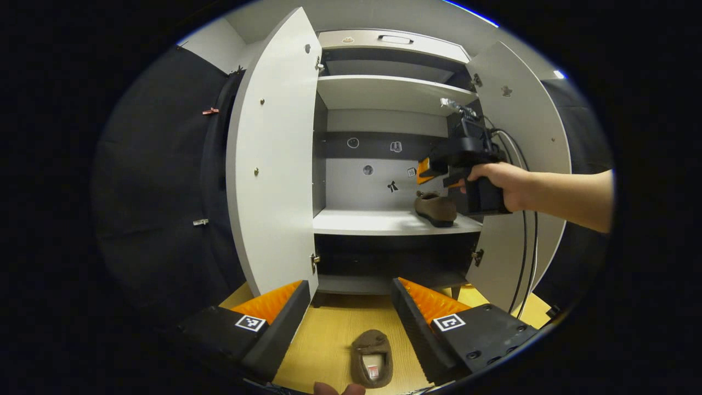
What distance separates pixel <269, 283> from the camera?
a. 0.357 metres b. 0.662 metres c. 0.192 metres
c
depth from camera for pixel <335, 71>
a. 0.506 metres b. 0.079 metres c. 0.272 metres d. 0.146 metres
a
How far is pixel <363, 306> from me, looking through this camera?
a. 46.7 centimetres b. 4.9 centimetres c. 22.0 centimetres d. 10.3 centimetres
a
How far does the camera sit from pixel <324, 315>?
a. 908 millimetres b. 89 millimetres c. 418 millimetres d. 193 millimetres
c
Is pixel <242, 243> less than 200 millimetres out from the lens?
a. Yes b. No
a
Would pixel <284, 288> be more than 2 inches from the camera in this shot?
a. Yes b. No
a
